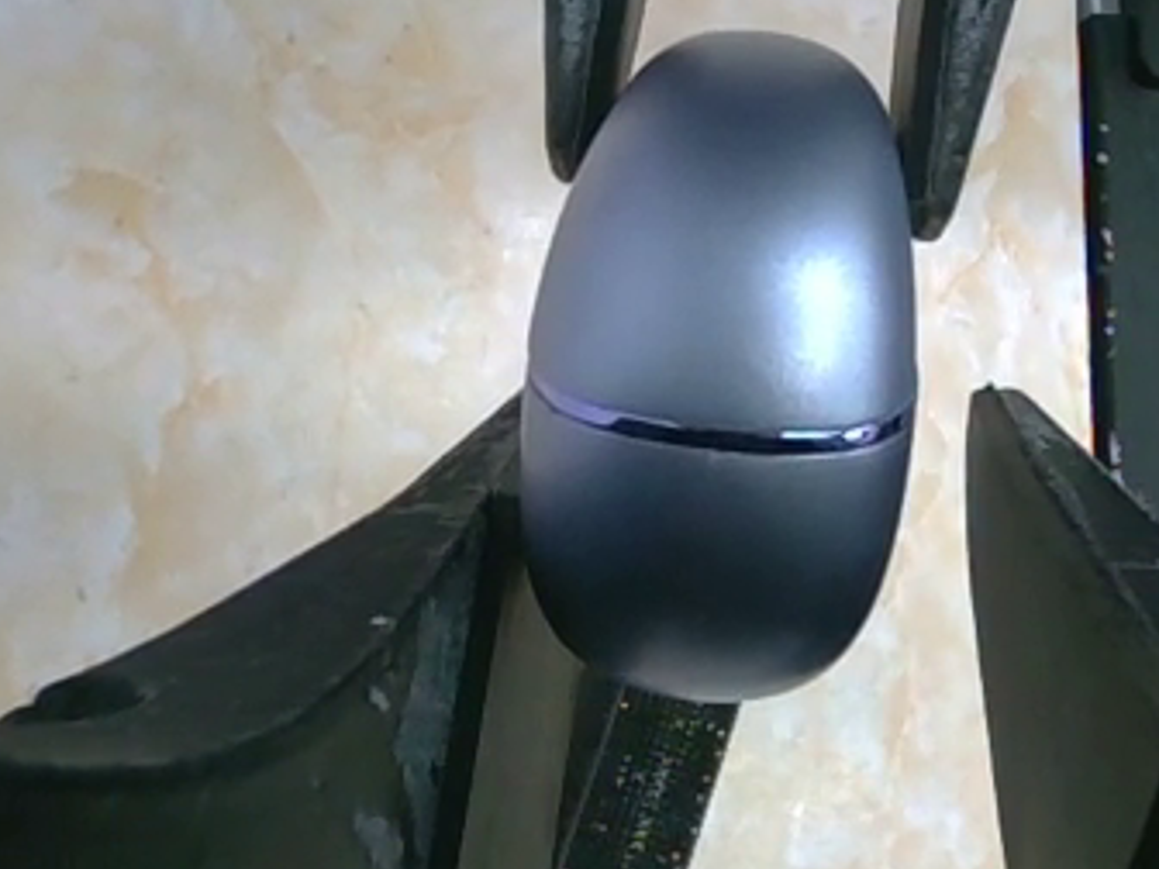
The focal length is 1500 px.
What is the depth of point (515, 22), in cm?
40.7
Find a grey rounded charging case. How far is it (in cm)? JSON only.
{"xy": [719, 398], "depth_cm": 10.1}
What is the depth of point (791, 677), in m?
0.11
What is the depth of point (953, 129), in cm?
12.7
